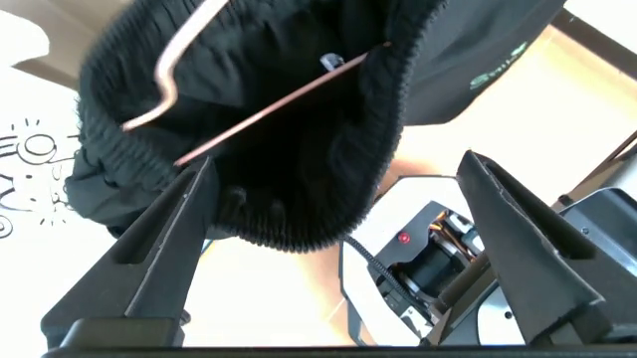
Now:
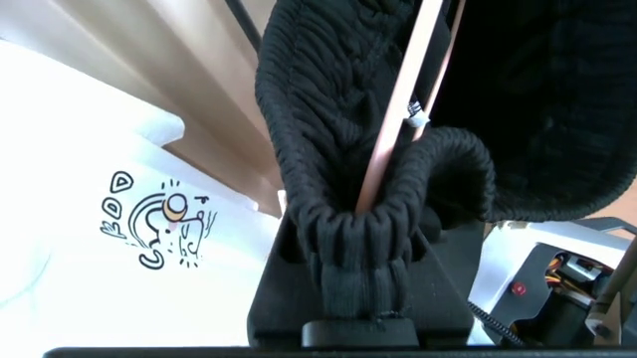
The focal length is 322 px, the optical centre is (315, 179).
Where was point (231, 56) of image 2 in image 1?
out of view
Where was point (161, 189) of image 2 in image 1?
[12, 131]
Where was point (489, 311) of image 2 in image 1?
[374, 255]
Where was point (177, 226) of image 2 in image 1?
[44, 168]
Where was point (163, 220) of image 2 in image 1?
[21, 164]
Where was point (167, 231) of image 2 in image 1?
[28, 176]
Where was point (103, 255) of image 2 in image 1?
out of view
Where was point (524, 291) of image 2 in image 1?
[407, 240]
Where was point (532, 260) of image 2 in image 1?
[423, 213]
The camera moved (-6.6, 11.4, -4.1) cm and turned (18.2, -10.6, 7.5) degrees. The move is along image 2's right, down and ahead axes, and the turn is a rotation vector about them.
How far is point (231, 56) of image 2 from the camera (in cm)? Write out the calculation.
Match in image 1: out of view, so can't triangulate
Depth by eye ≈ 71.3 cm
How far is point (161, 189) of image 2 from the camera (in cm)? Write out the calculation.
Match in image 1: (12, 131)
Lens distortion: small
Without the rotation = (12, 131) rotated by (-18.2, 10.6, -7.5) degrees = (107, 266)
Parallax in y = 266 − 189 = 77 px
Pixels from centre = 266 − 179 = 87 px
Depth = (focal length × move down − pixels from centre × move ahead) ÷ parallax = (322 × 11.4 − 87 × (-4.1)) ÷ 77 = (3670.8 − (-356.7)) ÷ 77 = 4027.5 ÷ 77 = 52.3 cm
